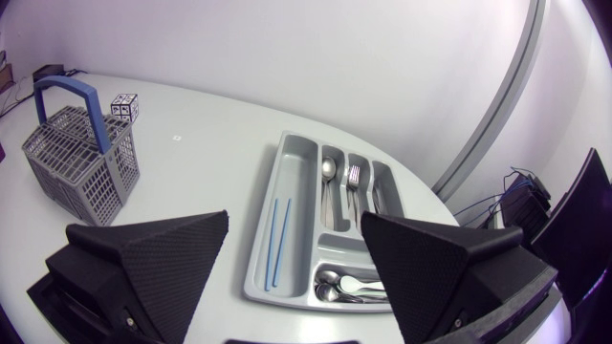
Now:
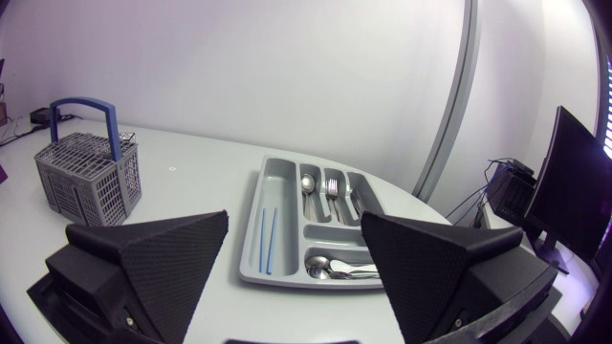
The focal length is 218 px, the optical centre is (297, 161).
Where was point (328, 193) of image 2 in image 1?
[349, 183]
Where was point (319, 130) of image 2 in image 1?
[347, 101]
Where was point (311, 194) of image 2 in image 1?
[330, 182]
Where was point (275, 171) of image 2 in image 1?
[294, 148]
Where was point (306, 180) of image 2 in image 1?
[327, 164]
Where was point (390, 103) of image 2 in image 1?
[429, 85]
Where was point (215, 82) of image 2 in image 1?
[234, 35]
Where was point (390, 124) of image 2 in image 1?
[424, 108]
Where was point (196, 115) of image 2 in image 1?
[210, 70]
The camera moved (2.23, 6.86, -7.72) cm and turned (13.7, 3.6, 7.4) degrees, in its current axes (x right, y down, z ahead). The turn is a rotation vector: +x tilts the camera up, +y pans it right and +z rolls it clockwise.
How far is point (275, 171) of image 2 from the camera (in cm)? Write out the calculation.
In image 1: (294, 148)
Lens distortion: small
Corrected for the turn = (294, 148) rotated by (-13.7, -3.6, -7.4) degrees = (282, 202)
Shift in y = 202 - 171 = 31 px
Pixels from centre = 202 - 161 = 41 px
Depth = (focal length · move down - pixels from centre · move ahead) / shift = (218 · 6.86 - 41 · (-7.72)) / 31 = (1495.48 - (-316.52)) / 31 = 1812 / 31 = 58.5 cm
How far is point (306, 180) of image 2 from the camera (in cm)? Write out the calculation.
In image 1: (327, 164)
Lens distortion: small
Corrected for the turn = (327, 164) rotated by (-13.7, -3.6, -7.4) degrees = (317, 214)
Shift in y = 214 - 180 = 34 px
Pixels from centre = 214 - 161 = 53 px
Depth = (focal length · move down - pixels from centre · move ahead) / shift = (218 · 6.86 - 53 · (-7.72)) / 34 = (1495.48 - (-409.16)) / 34 = 1904.64 / 34 = 56.0 cm
